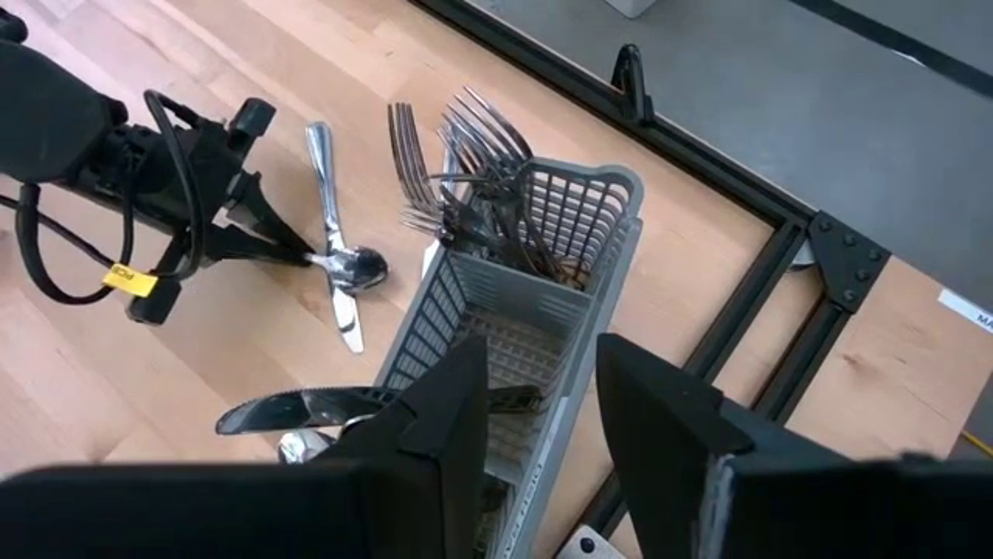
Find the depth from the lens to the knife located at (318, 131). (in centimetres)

It's about 45.5 centimetres away.

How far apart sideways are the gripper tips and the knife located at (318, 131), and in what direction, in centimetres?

That's 17.0 centimetres left.

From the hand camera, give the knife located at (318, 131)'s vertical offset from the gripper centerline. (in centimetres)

Shift 1.8 centimetres up to line up.

